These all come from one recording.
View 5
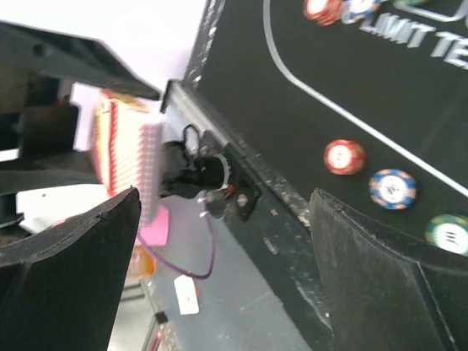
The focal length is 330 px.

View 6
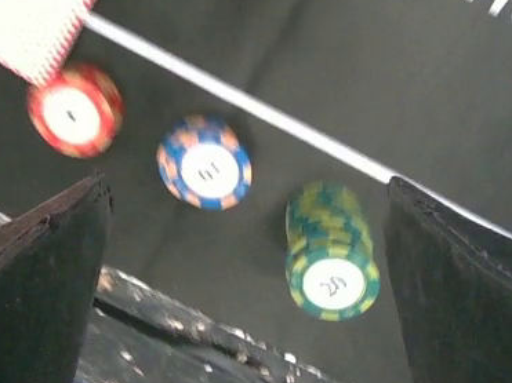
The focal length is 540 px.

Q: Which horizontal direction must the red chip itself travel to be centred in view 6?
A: right
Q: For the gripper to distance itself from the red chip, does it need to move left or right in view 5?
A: left
